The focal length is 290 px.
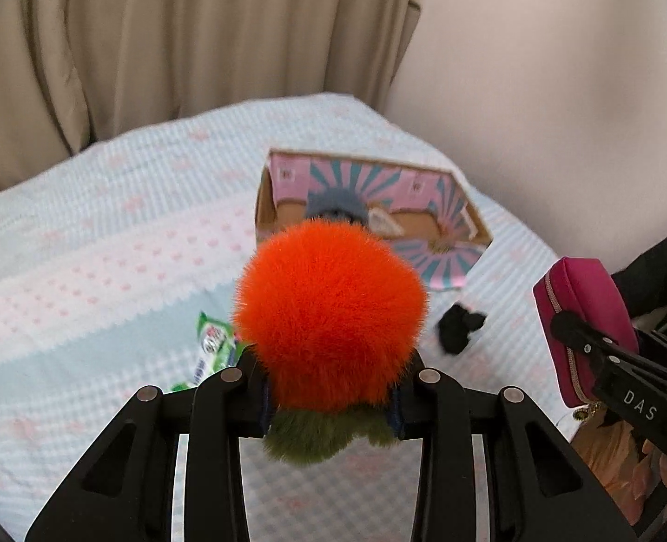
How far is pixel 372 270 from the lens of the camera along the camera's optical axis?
0.294 feet

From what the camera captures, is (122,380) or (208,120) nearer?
(122,380)

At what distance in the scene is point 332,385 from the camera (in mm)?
75

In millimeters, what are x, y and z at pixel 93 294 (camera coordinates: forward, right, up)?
(305, -343, -42)

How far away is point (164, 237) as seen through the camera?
1.291 ft

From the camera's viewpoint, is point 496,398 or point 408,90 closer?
point 496,398

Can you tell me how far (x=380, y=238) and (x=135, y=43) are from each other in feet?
2.408

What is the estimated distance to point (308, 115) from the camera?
67.0 cm

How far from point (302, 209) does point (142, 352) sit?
0.330 m

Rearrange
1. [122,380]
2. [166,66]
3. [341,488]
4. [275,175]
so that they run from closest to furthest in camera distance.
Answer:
[341,488] → [122,380] → [275,175] → [166,66]

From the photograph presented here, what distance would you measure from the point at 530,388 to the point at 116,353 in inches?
21.90

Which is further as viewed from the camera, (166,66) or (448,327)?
(166,66)

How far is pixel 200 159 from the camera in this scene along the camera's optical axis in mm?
517

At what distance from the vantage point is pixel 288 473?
23.5 centimetres

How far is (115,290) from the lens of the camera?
0.320 m

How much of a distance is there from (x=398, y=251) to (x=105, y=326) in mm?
396

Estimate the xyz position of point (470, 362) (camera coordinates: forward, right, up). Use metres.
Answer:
(0.341, 0.183, -0.125)

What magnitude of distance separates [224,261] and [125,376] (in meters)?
0.214

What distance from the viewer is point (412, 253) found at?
0.351 m

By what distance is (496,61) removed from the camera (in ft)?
1.793

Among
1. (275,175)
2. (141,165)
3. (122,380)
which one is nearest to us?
(122,380)

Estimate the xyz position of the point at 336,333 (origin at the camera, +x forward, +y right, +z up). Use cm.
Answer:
(7.5, 0.1, -1.6)

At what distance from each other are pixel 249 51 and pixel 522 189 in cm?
88.5
